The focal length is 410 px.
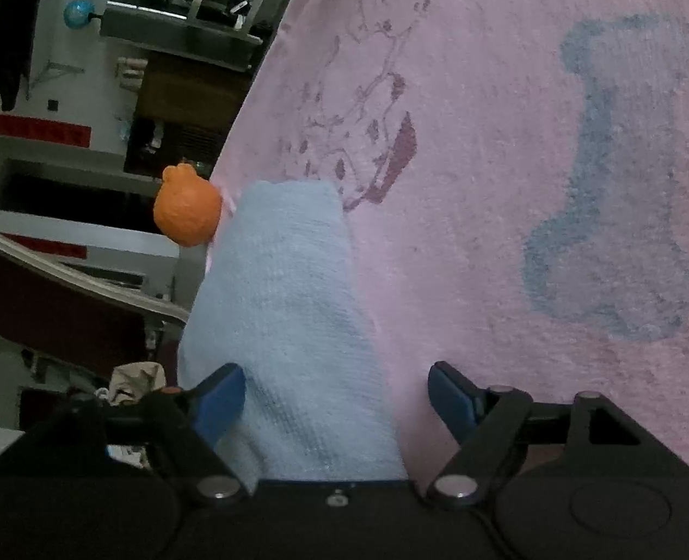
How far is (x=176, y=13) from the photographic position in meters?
1.676

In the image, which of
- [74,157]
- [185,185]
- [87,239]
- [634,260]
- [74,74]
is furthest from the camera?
[87,239]

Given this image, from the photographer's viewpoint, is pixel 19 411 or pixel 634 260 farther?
pixel 19 411

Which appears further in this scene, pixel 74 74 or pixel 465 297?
pixel 74 74

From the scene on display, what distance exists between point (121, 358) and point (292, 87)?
1.961 feet

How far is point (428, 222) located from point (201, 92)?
223.5 cm

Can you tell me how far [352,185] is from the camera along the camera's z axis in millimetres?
238

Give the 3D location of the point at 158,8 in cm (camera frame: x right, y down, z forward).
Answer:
(-98.6, -144.2, 162.1)

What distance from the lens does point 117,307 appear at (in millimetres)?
548

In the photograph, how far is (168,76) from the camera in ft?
6.055

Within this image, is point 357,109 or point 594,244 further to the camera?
point 357,109

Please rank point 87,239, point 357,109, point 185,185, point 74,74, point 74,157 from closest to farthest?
1. point 357,109
2. point 185,185
3. point 74,74
4. point 74,157
5. point 87,239

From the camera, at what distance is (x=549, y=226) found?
0.122 meters

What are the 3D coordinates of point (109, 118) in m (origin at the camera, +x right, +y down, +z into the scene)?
(-1.588, -1.092, 2.237)

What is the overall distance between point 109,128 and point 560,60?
2.947m

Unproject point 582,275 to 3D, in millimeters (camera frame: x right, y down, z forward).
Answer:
(74, -1, 110)

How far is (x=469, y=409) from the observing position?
0.102 m

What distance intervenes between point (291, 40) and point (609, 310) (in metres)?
0.427

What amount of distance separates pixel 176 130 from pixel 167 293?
2.281 meters

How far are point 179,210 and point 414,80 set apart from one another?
0.398 metres

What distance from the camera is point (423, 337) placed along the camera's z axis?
6.76 inches

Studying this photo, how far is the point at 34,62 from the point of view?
1.561 meters

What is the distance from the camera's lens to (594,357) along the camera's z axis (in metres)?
0.103
